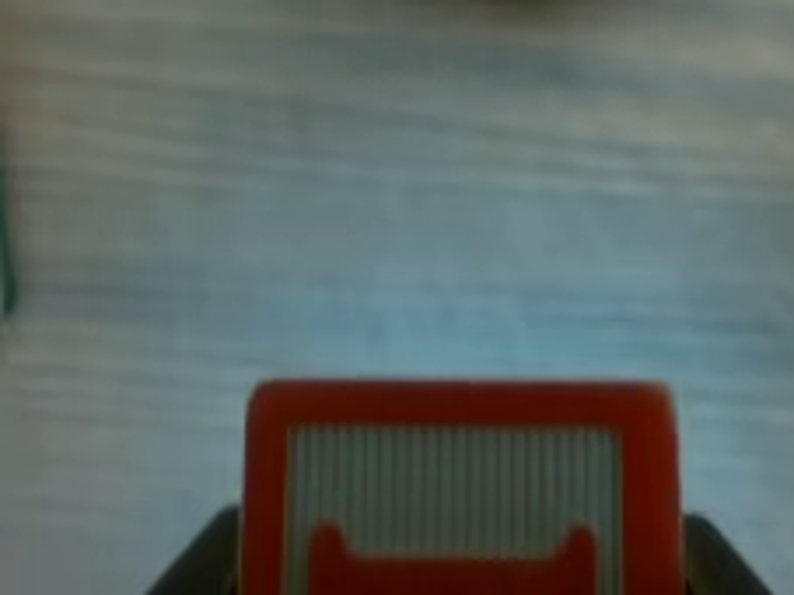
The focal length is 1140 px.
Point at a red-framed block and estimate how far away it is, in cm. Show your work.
Position in the image: (463, 589)
Edges: (243, 589), (683, 589)
Span in pixels = 683 - 243 = 440 px
Real span: about 3.0 cm
Distance = focal length * real span / span in pixels = 1140 * 3.0 / 440 = 7.8 cm
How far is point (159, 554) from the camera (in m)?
0.180
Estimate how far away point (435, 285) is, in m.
0.158
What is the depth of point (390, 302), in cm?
16.0
